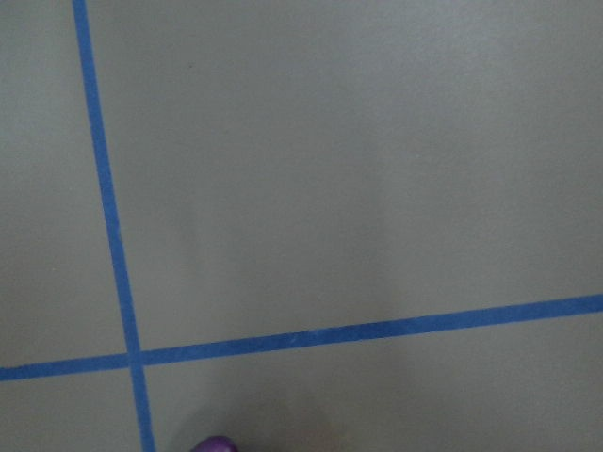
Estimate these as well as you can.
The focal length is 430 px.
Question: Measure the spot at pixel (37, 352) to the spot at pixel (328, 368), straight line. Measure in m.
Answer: 0.205 metres

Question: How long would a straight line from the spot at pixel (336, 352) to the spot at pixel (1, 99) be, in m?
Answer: 0.297 metres

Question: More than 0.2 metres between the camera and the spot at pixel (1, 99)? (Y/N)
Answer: Y

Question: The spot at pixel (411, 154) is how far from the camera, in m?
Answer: 0.260 metres

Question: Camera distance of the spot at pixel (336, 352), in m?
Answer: 0.265 metres

